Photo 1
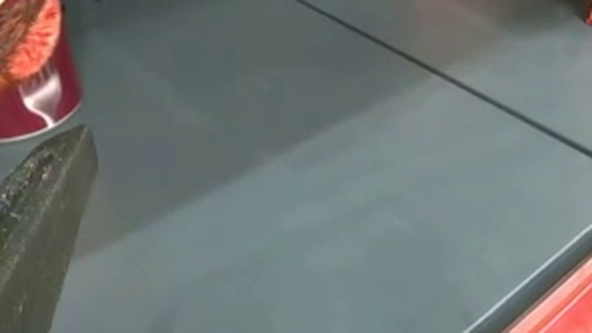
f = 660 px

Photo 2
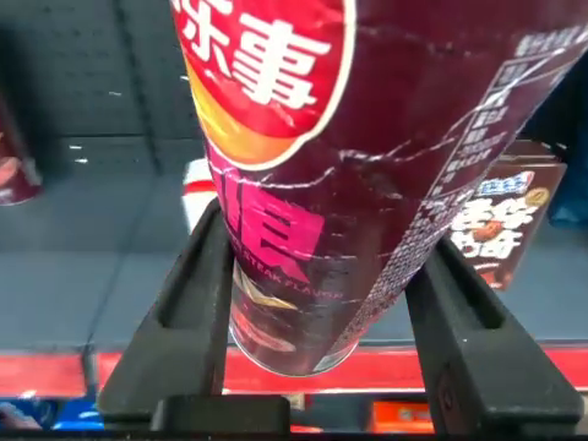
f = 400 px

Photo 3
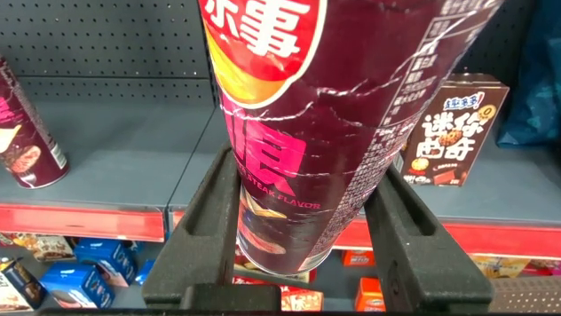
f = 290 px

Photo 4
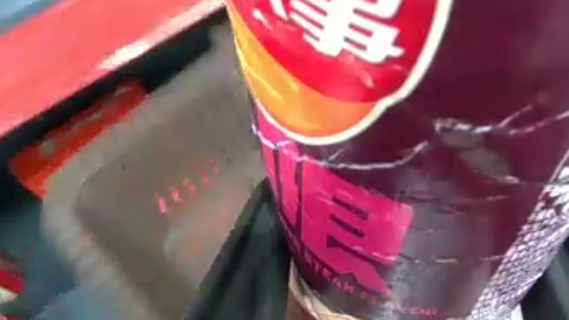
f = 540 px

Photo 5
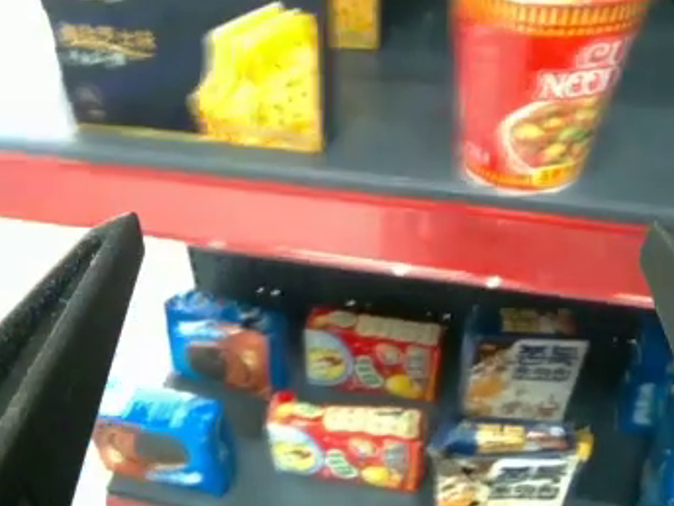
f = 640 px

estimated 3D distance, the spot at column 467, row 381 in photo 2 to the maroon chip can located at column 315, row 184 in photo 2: 46 mm
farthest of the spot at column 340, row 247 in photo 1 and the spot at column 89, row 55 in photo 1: the spot at column 89, row 55 in photo 1
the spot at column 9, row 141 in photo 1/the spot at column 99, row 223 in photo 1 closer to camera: the spot at column 99, row 223 in photo 1
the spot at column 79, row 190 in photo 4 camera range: 299 mm
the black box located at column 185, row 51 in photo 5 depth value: 362 mm
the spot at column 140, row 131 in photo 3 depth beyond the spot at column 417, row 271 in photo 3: 452 mm
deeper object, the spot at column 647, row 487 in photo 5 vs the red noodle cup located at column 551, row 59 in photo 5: the spot at column 647, row 487 in photo 5
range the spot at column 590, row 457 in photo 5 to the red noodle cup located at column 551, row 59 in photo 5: 496 mm
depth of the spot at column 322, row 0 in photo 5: 335 mm
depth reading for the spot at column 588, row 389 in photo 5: 707 mm
